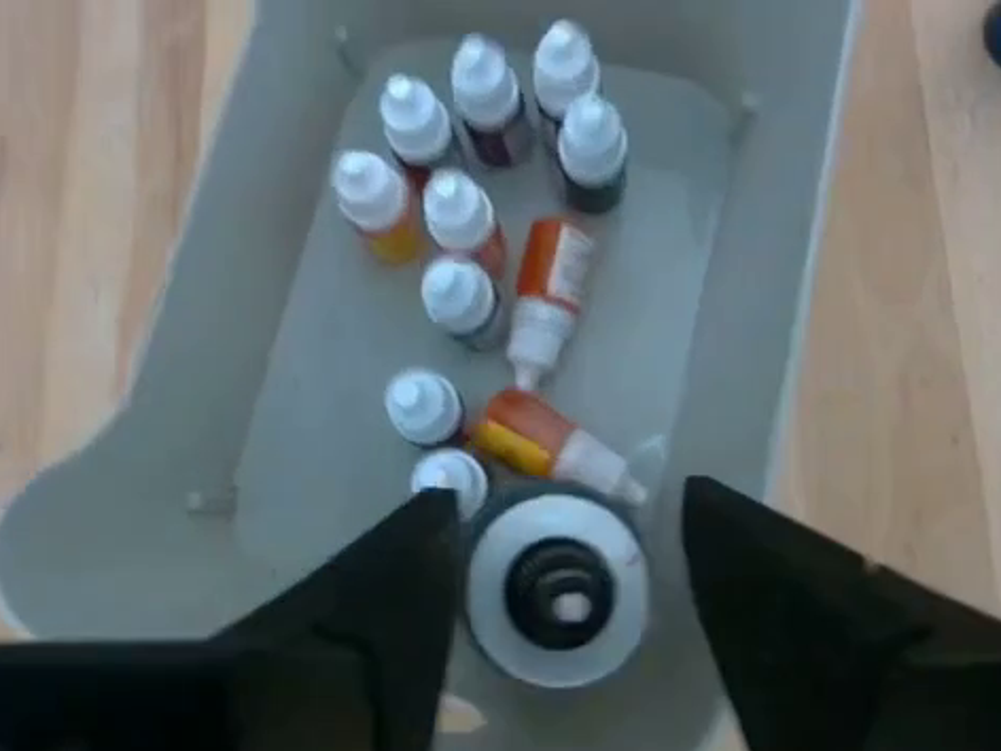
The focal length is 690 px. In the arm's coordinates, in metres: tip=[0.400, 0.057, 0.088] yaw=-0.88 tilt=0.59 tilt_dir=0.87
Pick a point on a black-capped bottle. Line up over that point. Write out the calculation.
Black-capped bottle: pixel (554, 588)
Going straight down, the gripper lands at: (579, 511)
Offset right in the picture ~ -0.005 m
Offset up in the picture ~ -0.015 m
Picture right, in the arm's axes = (cos(yaw), sin(yaw)) = (cos(-0.88), sin(-0.88)) = (0.637, -0.771)
Picture up, in the arm's axes = (-sin(yaw), cos(yaw)) = (0.771, 0.637)
Move = offset right * picture right + offset up * picture up = -0.005 * (0.637, -0.771) + (-0.015) * (0.771, 0.637) = (-0.015, -0.006) m
Target = tip + move = (0.400, 0.057) + (-0.015, -0.006) = (0.385, 0.051) m
Distance to move = sqrt((-0.015)**2 + (-0.006)**2) = 0.016 m
Lined up already (within 0.02 m)? 0.016 < 0.02, so yes
